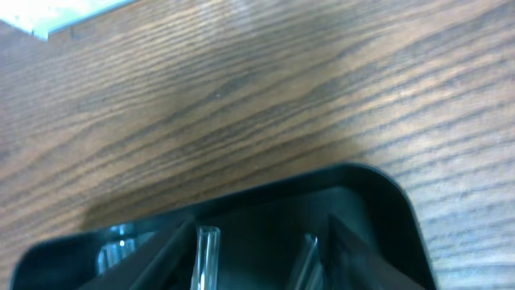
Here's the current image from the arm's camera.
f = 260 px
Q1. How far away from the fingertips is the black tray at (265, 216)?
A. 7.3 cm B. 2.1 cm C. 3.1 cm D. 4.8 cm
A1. D

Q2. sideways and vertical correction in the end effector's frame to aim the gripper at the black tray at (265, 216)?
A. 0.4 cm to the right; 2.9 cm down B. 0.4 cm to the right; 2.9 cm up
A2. A

